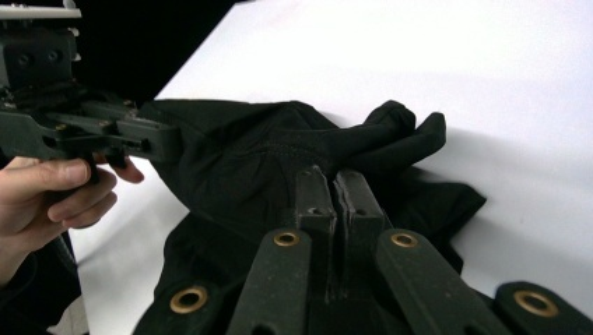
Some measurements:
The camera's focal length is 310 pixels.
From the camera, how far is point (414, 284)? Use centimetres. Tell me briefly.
I'd estimate 5.5 centimeters.
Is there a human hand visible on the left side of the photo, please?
Yes, there is.
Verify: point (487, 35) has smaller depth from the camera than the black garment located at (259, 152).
nope
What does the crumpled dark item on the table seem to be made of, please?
Soft fabric
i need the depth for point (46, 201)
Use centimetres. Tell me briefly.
I'd say 23.3 centimeters.
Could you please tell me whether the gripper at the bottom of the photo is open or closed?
The gripper looks nearly closed, with only a narrow gap between its jaws.
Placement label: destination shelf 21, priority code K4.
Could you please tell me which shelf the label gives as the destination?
The label gives shelf 21 as the destination.
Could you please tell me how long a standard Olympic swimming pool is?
A standard Olympic swimming pool is 50 metres long.
